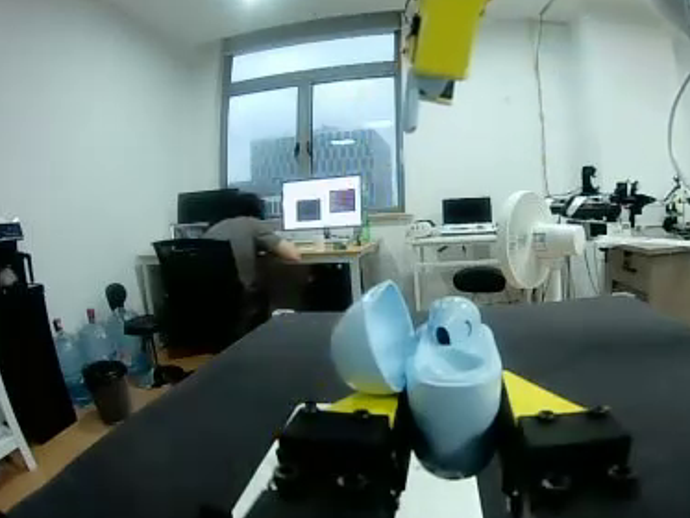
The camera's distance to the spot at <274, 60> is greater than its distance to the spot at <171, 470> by 2.8 meters.
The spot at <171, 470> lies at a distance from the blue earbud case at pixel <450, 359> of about 0.3 meters.
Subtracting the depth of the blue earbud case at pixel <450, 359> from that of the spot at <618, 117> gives 2.0 meters.
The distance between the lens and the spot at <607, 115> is 2.2 meters.
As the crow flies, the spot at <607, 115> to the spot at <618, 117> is 0.1 meters.
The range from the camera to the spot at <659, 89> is 2.0 meters.
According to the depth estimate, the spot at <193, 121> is 3.0 meters from the camera.
